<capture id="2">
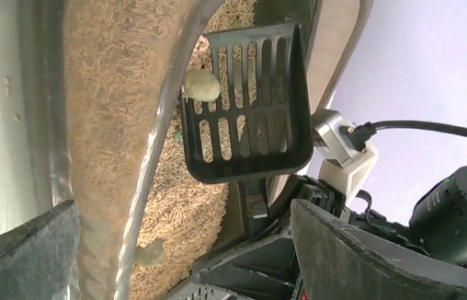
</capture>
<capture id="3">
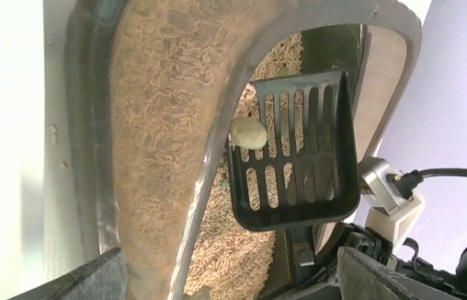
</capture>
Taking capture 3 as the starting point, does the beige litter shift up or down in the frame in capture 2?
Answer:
Up
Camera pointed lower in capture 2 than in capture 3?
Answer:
Yes
